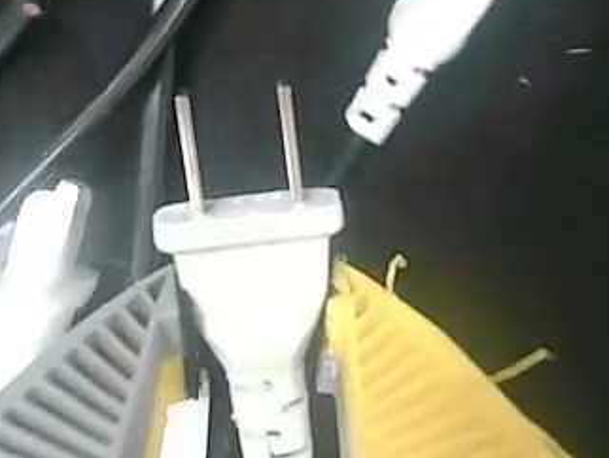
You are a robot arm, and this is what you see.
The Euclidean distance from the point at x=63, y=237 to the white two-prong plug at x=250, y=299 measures 29 mm.
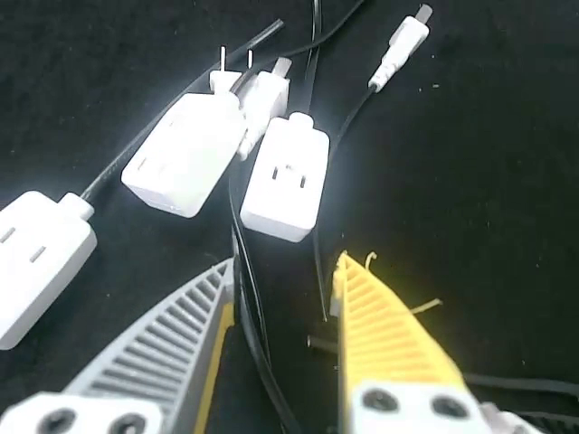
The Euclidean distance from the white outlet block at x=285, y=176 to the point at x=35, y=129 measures 112 mm.
